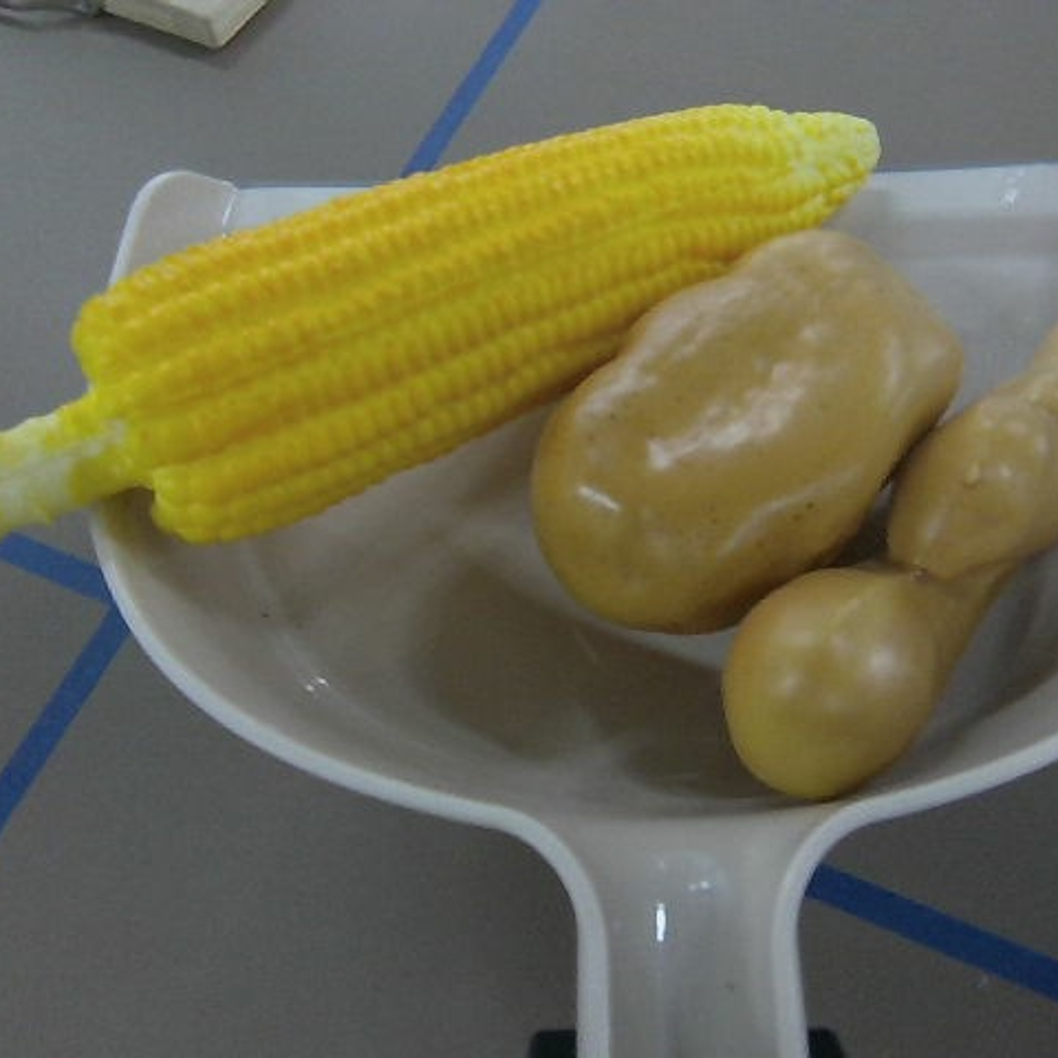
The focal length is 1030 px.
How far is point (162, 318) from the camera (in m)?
0.171
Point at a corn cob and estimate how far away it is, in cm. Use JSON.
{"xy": [298, 358], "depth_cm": 17.7}
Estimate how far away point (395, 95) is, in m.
0.422
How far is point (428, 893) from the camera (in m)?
0.285
